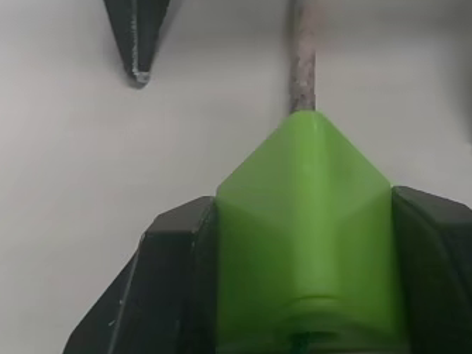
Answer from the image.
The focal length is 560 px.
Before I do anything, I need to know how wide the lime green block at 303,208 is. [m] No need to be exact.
My estimate is 0.03 m.
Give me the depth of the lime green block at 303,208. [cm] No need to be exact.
That's 8 cm.
